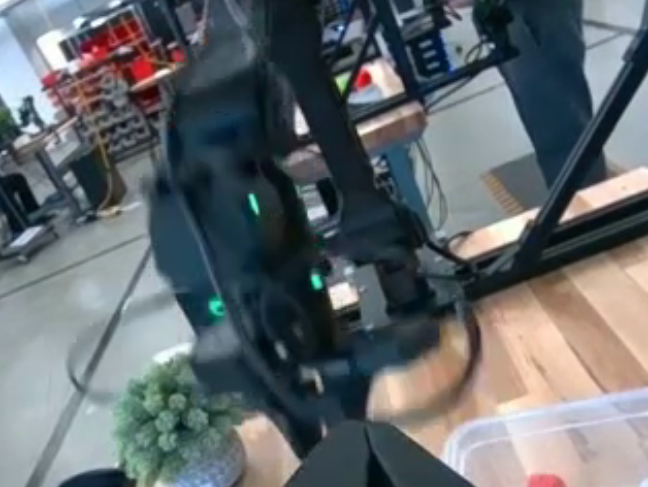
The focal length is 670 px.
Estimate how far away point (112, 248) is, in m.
4.437
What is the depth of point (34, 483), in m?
2.345
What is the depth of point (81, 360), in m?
3.086
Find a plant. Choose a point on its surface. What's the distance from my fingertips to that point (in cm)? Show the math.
Where the fingertips would meet: at (374, 456), depth ≈ 11.0 cm
Plant: at (176, 419), depth ≈ 61.2 cm
Ahead = object depth - fingertip depth = 61.2 - 11.0 = 50.2 cm
Right of the fingertips ≈ -13.4 cm
Down from the fingertips ≈ 5.4 cm
Total distance = sqrt(ahead^2 + right^2 + down^2) = sqrt(50.2^2 + (-13.4)^2 + 5.4^2) = 52.2 cm
